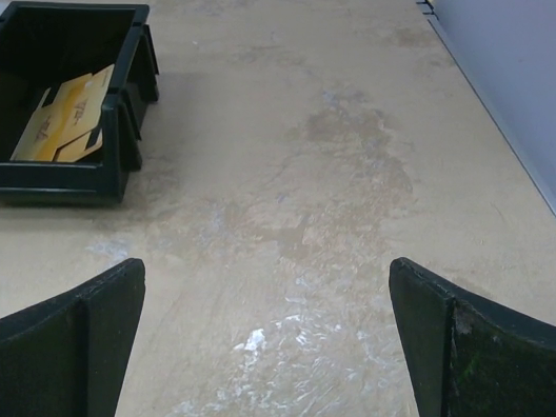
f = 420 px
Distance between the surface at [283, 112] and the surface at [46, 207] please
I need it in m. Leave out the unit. 0.224
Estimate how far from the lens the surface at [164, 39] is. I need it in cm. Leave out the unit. 47.9
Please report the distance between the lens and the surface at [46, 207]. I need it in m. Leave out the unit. 0.318
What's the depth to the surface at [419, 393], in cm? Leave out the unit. 12.0
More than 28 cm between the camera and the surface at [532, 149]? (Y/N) Y
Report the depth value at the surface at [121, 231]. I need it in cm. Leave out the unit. 30.7
